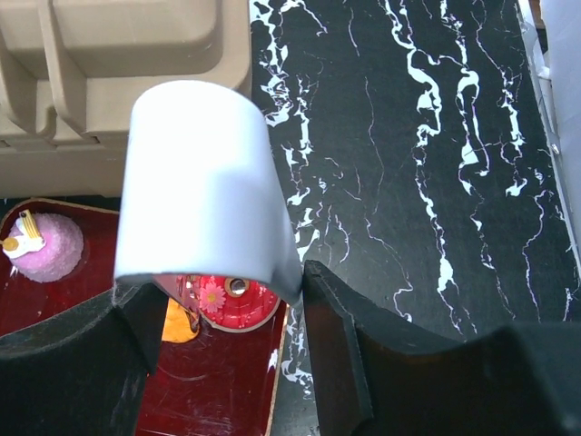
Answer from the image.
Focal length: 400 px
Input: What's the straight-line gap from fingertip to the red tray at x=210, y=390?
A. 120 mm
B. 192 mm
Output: B
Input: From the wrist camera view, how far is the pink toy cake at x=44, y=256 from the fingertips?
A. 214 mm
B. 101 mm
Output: A
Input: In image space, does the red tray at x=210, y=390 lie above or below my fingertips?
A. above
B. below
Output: B
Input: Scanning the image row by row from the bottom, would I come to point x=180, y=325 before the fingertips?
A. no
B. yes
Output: B
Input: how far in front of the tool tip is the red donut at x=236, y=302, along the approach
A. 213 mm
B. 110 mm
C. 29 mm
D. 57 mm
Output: D
